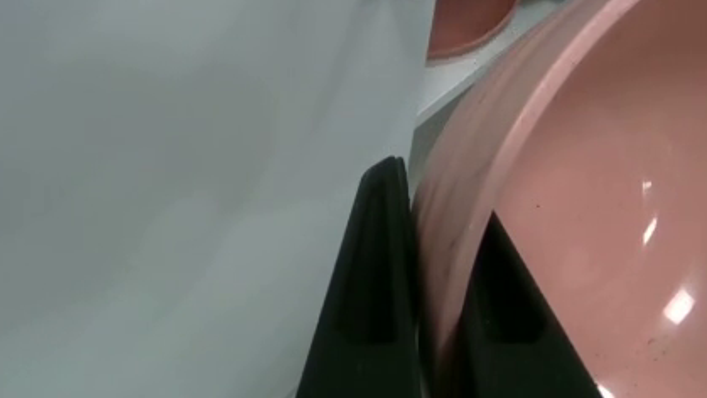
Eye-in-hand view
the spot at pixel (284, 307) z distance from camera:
366 millimeters
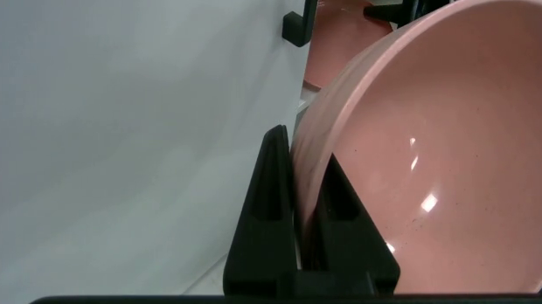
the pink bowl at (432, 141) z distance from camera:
161 millimeters
